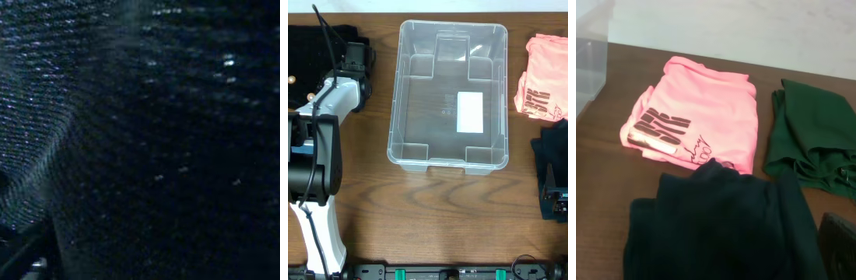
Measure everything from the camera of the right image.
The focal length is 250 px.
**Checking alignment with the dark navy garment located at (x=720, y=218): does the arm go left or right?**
right

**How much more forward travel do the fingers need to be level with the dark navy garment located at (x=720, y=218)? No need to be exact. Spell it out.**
twelve centimetres

